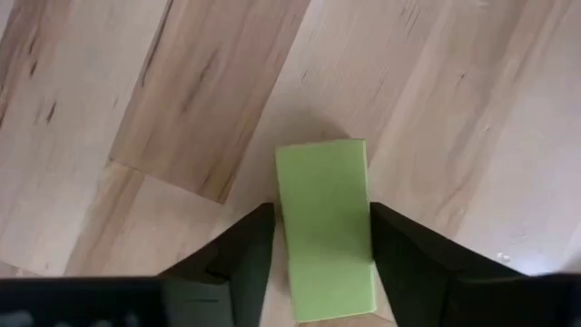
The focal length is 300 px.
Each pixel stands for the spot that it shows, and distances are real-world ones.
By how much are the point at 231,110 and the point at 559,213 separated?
135 millimetres

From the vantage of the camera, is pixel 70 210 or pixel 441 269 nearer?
pixel 441 269

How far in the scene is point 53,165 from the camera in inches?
3.97

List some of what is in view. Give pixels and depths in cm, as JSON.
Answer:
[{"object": "small yellow-green rectangular block", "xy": [324, 226], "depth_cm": 9.6}]

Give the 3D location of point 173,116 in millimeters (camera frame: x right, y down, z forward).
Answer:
(-43, -17, 102)

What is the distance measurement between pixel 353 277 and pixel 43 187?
112 mm

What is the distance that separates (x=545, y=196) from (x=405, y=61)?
0.08 metres

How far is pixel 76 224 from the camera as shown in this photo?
0.341 ft

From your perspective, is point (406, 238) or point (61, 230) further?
point (61, 230)

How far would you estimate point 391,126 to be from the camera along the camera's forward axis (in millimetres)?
108

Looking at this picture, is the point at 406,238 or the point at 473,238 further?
the point at 473,238

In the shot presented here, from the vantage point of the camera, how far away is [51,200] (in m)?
0.10

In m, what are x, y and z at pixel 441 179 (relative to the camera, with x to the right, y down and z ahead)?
(0.055, 0.006, 0.112)

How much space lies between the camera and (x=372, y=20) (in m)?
0.10

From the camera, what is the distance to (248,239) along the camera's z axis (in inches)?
2.96

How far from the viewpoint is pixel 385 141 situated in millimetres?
108

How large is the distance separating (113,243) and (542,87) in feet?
0.56

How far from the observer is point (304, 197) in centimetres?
9.4
